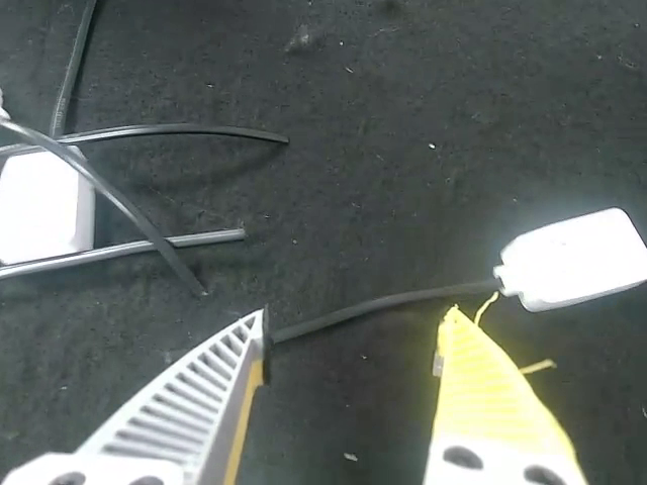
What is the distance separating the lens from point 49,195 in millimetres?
185

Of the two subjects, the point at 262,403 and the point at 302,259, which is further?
the point at 302,259

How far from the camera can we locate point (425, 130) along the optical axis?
0.776 ft

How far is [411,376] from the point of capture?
17.8 cm

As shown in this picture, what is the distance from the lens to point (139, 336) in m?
0.178

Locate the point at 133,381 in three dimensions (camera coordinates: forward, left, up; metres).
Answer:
(0.171, 0.066, -0.054)

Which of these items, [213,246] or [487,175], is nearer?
[213,246]

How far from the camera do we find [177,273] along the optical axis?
0.184 meters

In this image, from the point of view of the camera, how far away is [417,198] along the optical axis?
8.49 inches

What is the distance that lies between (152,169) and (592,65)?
0.255m

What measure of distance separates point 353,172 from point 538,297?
0.316 feet

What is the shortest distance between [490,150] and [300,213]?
0.344 ft

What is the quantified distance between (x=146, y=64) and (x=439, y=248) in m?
0.182

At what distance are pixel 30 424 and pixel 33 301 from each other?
4.7cm

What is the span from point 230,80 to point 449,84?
0.391ft

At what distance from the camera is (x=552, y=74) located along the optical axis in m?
0.264

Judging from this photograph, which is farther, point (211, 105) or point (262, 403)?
point (211, 105)

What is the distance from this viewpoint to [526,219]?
0.705 ft

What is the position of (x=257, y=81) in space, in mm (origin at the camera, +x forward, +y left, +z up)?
(247, 29, 83)

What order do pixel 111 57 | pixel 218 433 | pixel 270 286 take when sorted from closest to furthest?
pixel 218 433 → pixel 270 286 → pixel 111 57

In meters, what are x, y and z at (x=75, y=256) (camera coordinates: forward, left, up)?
(0.180, 0.092, -0.008)

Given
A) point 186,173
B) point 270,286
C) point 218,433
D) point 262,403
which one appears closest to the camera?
point 218,433

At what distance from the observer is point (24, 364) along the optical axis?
172 millimetres
